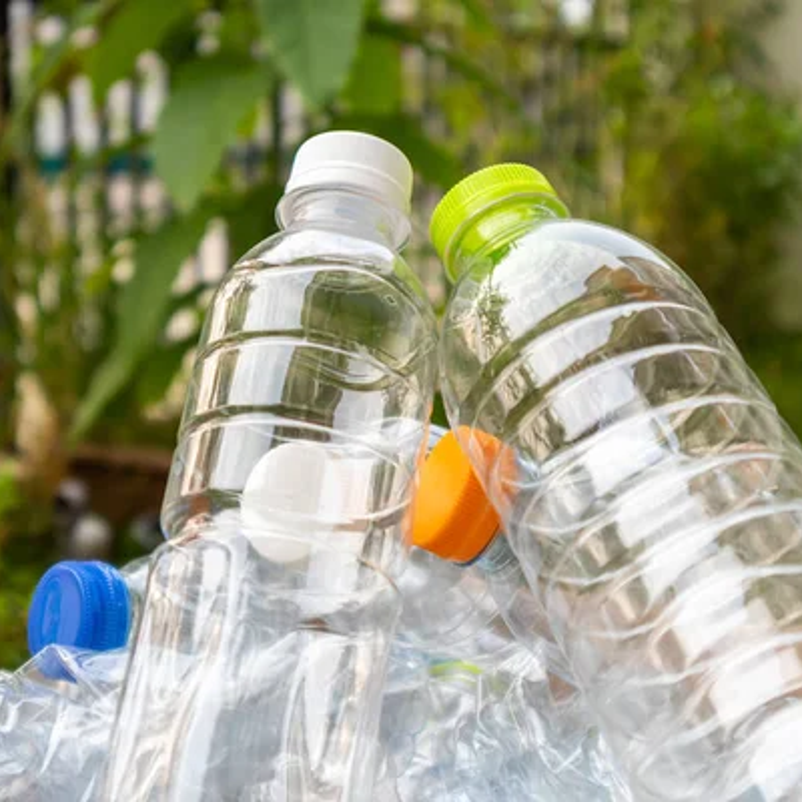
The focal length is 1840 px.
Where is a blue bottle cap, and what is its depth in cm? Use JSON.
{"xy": [81, 608], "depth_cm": 46.5}
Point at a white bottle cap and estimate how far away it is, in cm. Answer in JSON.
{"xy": [353, 167], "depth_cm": 44.8}
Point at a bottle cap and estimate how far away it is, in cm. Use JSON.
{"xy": [454, 504], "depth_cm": 45.6}
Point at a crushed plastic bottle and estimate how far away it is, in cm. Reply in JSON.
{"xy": [285, 506], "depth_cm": 44.1}
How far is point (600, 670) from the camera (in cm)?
45.2
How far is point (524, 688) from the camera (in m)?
0.48
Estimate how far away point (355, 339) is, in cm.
49.8
